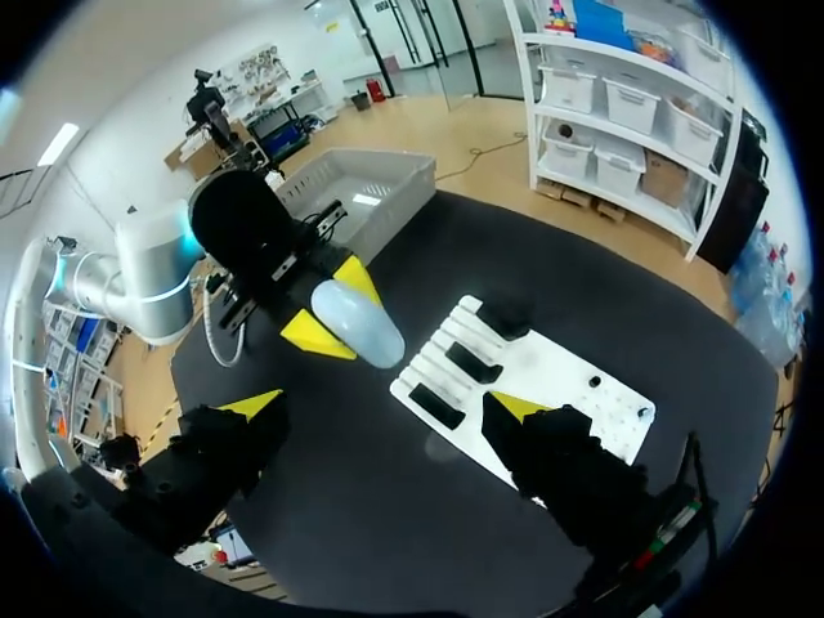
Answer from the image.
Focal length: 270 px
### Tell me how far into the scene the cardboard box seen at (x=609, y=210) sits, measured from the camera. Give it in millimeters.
roughly 1128mm

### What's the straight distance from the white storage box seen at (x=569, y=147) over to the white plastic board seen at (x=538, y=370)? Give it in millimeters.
roughly 1380mm

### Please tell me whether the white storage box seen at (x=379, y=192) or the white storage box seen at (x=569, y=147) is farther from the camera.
the white storage box seen at (x=569, y=147)

